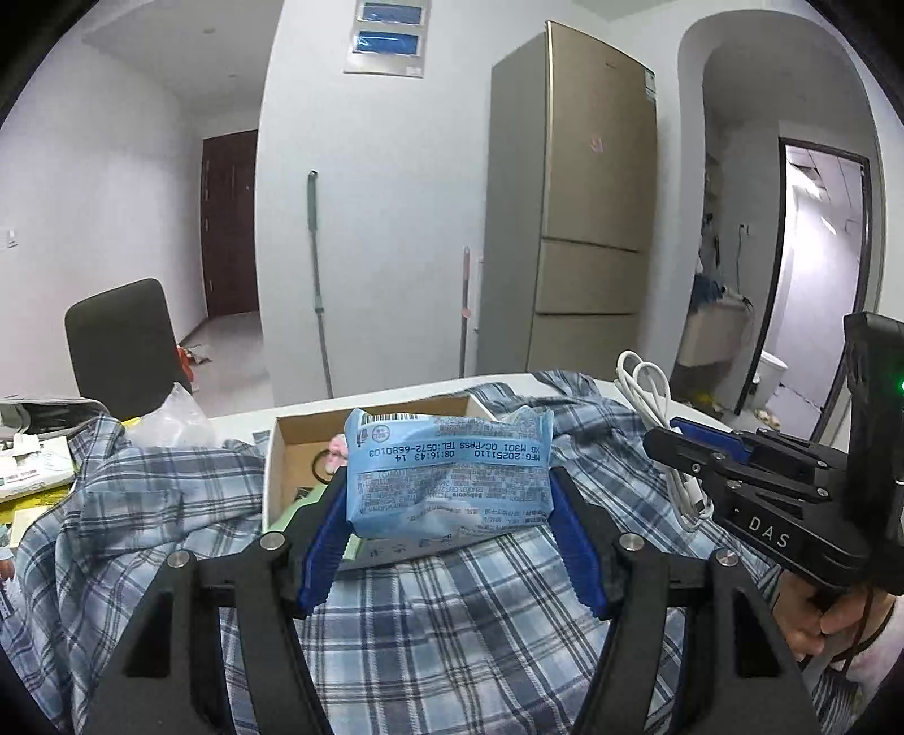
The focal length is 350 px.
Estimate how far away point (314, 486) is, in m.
0.319
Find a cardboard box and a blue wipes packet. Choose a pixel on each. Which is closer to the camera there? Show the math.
Cardboard box: pixel (296, 437), depth ≈ 36.9 cm
Blue wipes packet: pixel (422, 475), depth ≈ 10.6 cm
Compare the depths: 10.6 < 36.9
Answer: blue wipes packet
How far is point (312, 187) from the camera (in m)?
1.099
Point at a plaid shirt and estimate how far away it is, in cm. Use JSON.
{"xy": [478, 639], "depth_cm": 19.3}
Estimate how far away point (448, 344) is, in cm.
159.2
